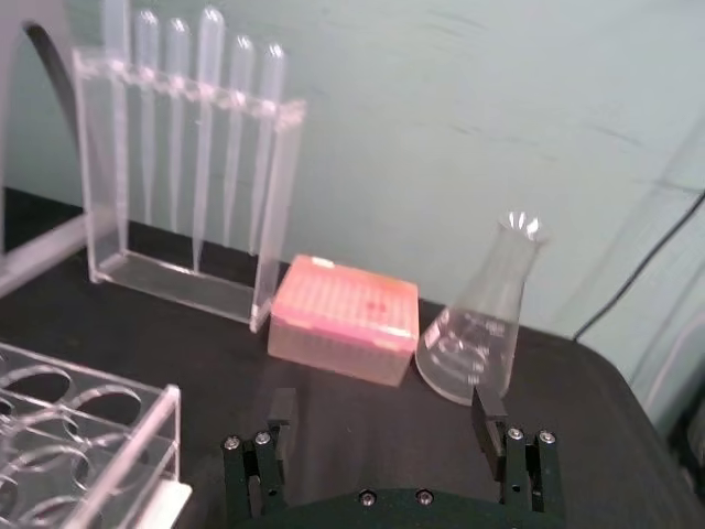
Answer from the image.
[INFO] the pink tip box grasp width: 11.4 centimeters
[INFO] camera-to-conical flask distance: 33.2 centimeters
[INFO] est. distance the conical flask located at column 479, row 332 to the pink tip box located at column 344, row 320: 10.4 centimeters
